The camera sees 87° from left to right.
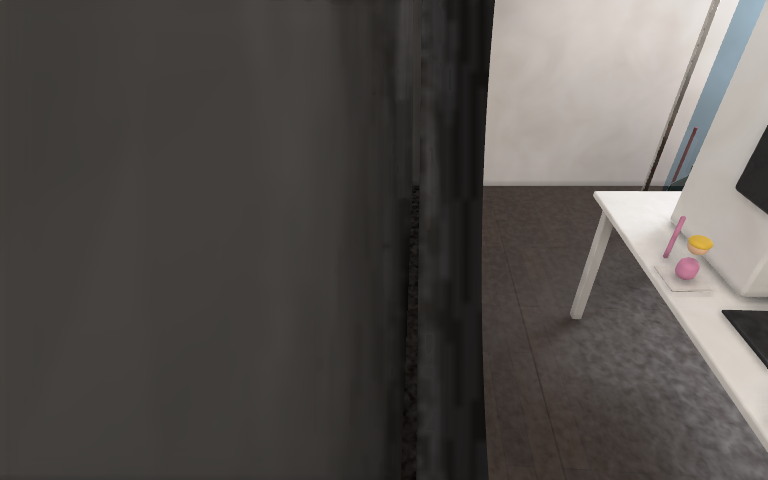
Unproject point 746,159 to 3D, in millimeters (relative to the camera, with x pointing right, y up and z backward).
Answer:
(1149, 255, -1291)

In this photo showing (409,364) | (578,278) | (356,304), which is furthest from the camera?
(578,278)

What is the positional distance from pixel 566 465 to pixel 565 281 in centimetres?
114.9

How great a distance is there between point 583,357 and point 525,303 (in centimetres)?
42.7

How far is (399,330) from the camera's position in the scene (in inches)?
51.81

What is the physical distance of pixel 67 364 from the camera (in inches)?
2.63

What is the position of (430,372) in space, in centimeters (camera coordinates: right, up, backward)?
(1.0, -2.9, -8.9)

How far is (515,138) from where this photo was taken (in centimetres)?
325.1

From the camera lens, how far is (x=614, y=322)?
2.216m

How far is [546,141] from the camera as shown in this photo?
3.246m

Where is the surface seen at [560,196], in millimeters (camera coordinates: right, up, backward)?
(1437, 354, -3318)

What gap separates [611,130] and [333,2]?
3.474m

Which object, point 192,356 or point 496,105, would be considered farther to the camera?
point 496,105

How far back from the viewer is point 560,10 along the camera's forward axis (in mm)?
2717

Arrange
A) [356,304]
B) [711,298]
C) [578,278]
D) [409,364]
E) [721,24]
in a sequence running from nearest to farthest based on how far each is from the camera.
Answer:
1. [356,304]
2. [711,298]
3. [409,364]
4. [578,278]
5. [721,24]

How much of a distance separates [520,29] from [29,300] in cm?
325.7

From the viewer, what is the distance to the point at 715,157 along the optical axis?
1426 mm

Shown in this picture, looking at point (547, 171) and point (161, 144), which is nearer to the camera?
point (161, 144)

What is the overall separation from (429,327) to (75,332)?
7.1cm

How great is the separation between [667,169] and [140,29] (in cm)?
402.4

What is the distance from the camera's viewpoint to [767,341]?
1161 millimetres

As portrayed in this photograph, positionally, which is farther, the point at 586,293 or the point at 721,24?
the point at 721,24

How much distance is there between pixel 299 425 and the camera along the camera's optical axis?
0.656ft
